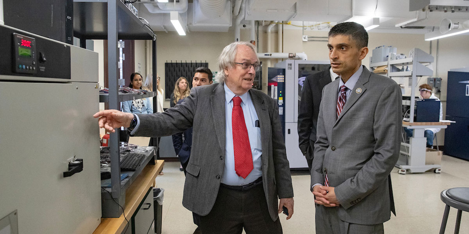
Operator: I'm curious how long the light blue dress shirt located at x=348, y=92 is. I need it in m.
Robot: 0.711 m.
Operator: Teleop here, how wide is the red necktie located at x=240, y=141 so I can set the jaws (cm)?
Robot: 8.1 cm.
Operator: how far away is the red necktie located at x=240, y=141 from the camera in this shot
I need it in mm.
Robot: 2143 mm.
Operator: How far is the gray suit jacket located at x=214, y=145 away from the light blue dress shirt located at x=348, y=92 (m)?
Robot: 0.766 m.
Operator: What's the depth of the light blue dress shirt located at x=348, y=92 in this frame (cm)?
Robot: 213.9 cm.
